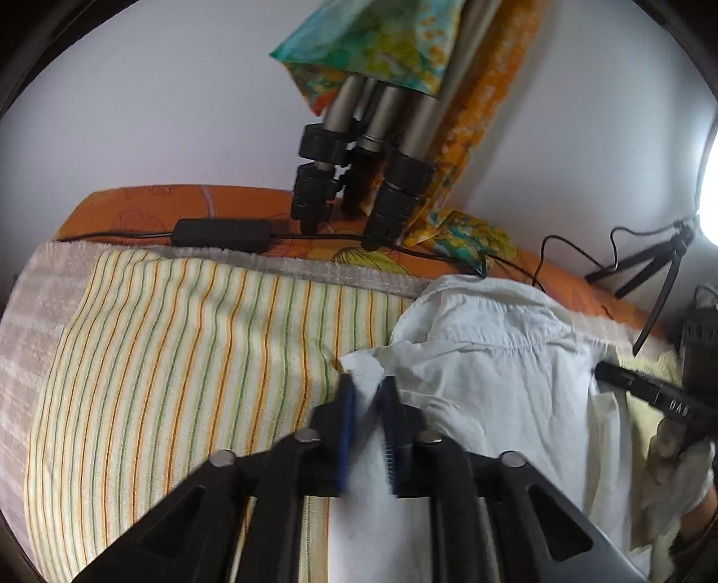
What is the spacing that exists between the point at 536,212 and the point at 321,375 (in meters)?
0.26

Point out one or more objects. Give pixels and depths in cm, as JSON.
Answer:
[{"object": "yellow striped woven cloth", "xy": [180, 359], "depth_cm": 10.7}, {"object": "white cotton collared shirt", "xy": [494, 368], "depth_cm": 14.6}]

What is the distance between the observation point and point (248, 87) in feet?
0.45

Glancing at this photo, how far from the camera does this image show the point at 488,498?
0.06 m

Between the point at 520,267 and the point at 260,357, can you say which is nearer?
the point at 260,357

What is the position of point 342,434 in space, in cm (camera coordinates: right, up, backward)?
(-0.6, -4.0, -8.1)

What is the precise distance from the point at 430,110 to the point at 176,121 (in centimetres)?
19.3

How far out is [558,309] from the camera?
0.18 metres

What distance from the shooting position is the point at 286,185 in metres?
0.21

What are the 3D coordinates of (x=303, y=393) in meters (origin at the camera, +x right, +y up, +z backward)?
(-0.025, -0.037, -0.117)

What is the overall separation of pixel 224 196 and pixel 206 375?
0.16m

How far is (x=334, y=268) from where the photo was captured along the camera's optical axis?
0.17 m

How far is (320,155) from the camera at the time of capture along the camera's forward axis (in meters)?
0.14

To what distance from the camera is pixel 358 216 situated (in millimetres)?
209

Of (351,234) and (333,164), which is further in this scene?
(351,234)

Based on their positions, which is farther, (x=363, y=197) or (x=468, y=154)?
(x=363, y=197)

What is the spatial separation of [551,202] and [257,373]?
290 mm

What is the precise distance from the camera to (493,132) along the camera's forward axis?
6.73 inches
